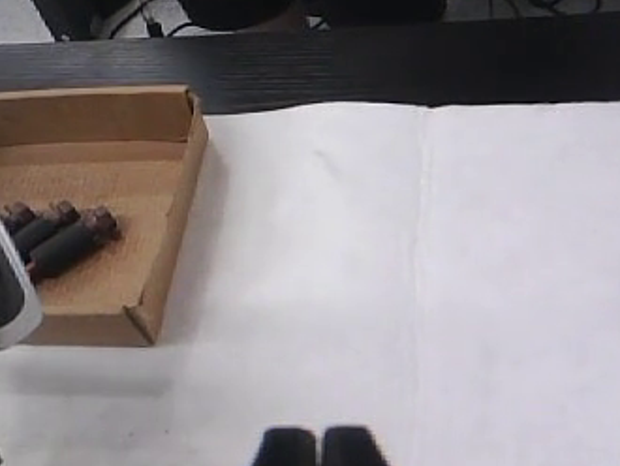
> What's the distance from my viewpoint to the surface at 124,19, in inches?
69.8 inches
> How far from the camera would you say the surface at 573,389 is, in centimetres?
43.5 centimetres
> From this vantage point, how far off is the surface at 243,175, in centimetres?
55.2 centimetres
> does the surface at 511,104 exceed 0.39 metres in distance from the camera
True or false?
true
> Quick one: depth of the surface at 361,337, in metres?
0.474 metres
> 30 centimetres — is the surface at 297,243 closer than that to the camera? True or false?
false
